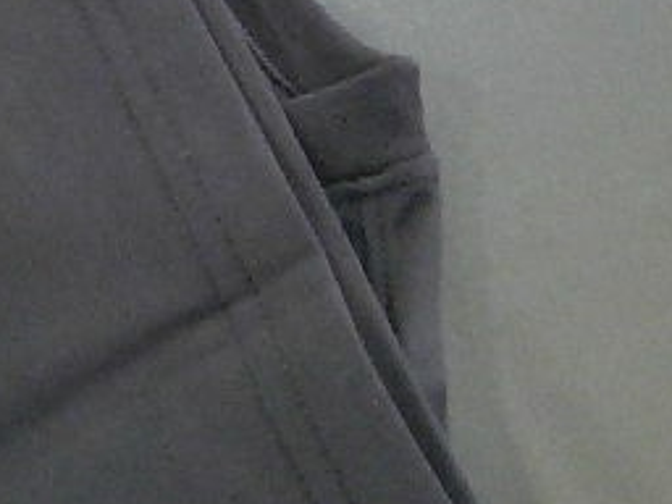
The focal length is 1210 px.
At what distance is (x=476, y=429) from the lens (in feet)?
0.728

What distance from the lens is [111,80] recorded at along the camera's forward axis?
0.758 feet

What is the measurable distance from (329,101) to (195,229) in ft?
0.115

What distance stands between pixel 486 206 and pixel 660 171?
0.103 feet

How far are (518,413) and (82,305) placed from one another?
0.079m

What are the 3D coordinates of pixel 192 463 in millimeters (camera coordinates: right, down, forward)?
(-25, 37, 218)

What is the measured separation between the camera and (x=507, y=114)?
23.3cm

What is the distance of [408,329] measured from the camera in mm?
224

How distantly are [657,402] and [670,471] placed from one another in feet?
0.037

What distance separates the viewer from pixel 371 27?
0.236 m

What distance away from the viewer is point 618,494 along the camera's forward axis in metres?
0.221

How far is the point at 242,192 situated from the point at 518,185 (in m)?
0.050

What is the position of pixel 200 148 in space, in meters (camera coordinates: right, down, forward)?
(-0.025, -0.019, 0.228)

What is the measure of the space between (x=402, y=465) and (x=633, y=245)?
57mm

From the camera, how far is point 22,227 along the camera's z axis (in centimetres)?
22.5

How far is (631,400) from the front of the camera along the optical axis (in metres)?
0.224

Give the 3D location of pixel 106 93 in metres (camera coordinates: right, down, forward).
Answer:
(-0.044, -0.031, 0.230)

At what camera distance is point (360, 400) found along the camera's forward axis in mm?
221
